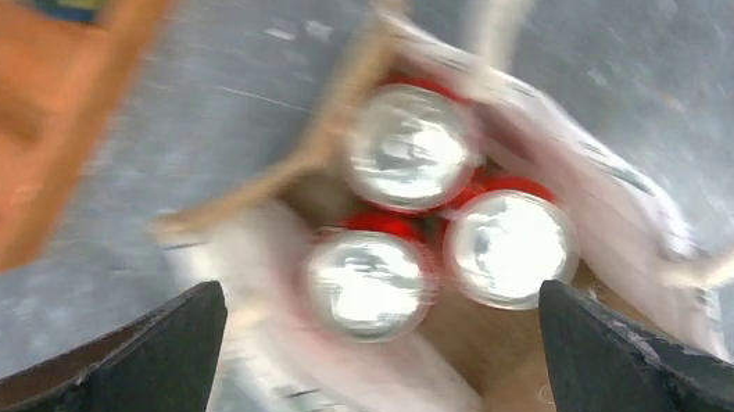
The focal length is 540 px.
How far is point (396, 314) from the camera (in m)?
0.255
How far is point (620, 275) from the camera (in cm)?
27.9
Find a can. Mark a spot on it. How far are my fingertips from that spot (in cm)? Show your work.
Where the fingertips would meet: pixel (378, 289), depth ≈ 14.9 cm
Can: pixel (411, 143), depth ≈ 24.2 cm
Forward = object depth − fingertip depth = 24.2 − 14.9 = 9.3 cm
Right of the fingertips ≈ 1.3 cm
Down from the fingertips ≈ -5.3 cm
Distance = √(forward² + right² + down²) = √(9.3² + 1.3² + (-5.3)²) = 10.8 cm
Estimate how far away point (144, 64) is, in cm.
36.2
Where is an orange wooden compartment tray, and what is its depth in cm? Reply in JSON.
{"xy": [28, 82], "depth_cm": 36.6}
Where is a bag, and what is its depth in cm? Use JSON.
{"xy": [444, 407], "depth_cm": 29.4}
